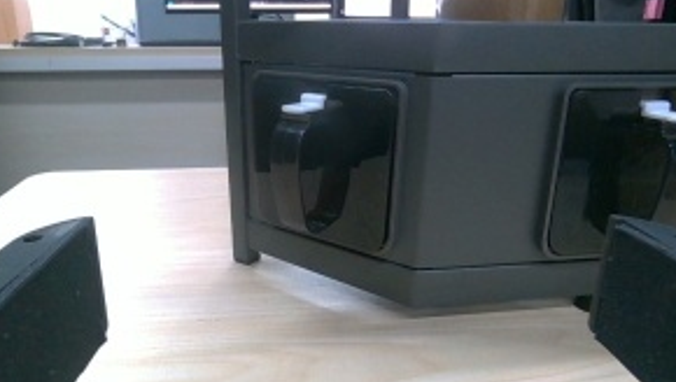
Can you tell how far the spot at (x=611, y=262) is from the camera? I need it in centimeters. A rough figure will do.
about 9 cm
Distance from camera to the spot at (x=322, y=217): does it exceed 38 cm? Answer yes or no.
no
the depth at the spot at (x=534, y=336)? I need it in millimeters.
about 233 mm
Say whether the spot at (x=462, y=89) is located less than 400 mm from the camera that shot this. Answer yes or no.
yes
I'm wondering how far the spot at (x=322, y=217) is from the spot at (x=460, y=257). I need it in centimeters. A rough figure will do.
about 6 cm
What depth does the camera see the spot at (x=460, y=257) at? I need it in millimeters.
about 229 mm
